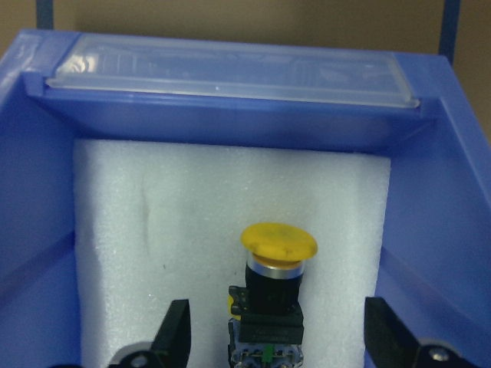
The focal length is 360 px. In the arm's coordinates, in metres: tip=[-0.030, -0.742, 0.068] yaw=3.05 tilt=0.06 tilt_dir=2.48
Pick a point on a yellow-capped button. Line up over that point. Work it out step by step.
Yellow-capped button: at (271, 241)
Where the gripper would land: (271, 298)
Gap right in the image ~ 0.000 m
Gap up in the image ~ 0.028 m
Image right, in the arm's axes = (cos(yaw), sin(yaw)) = (cos(3.05), sin(3.05)) = (-0.996, 0.091)
Image up, in the arm's axes = (-sin(yaw), cos(yaw)) = (-0.091, -0.996)
Move = gap right * image right + gap up * image up = 0.000 * (-0.996, 0.091) + 0.028 * (-0.091, -0.996) = (-0.003, -0.028) m
New position = tip + move = (-0.030, -0.742) + (-0.003, -0.028) = (-0.033, -0.770) m
Length of the move = sqrt((-0.003)**2 + (-0.028)**2) = 0.028 m
Lined up already (within 0.02 m)? 0.028 >= 0.02, so no
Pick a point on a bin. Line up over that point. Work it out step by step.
Bin: at (394, 105)
Where the gripper would land: (271, 298)
Gap right in the image ~ 0.054 m
Gap up in the image ~ 0.090 m
Image right, in the arm's axes = (cos(yaw), sin(yaw)) = (cos(3.05), sin(3.05)) = (-0.996, 0.091)
Image up, in the arm's axes = (-sin(yaw), cos(yaw)) = (-0.091, -0.996)
Move = gap right * image right + gap up * image up = 0.054 * (-0.996, 0.091) + 0.090 * (-0.091, -0.996) = (-0.062, -0.085) m
New position = tip + move = (-0.030, -0.742) + (-0.062, -0.085) = (-0.092, -0.827) m
Length of the move = sqrt((-0.062)**2 + (-0.085)**2) = 0.105 m
Lined up already (within 0.02 m)? 0.105 >= 0.02, so no
